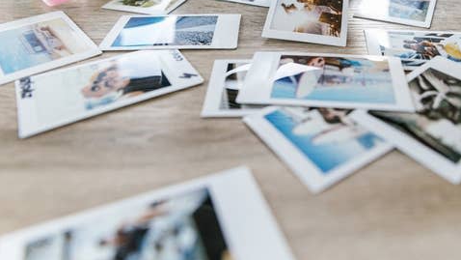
Q1. camera to the scattered photo at <98, 87> distance pls
(Unit: cm) Digits only.
A1. 32.7

Q2. Please tell me the depth of the point at <432, 196> as seen from the camera. (Unit: cm) Digits only.
A2. 27.0

Q3. Tell me the distance between the instant film print at <325, 81> and the scattered photo at <98, 87>. (Unit: cm) Digits only.
A3. 11.9

Q4. Give the depth of the instant film print at <325, 81> relative to the camera. (Unit: cm) Digits only.
A4. 33.0

Q5. How far off is the point at <93, 186> from whoever took this picture, in cm? Digits only.
A5. 27.1

Q6. Depth to the point at <196, 127>, please. (Unit: cm) Digits only.
A6. 30.3

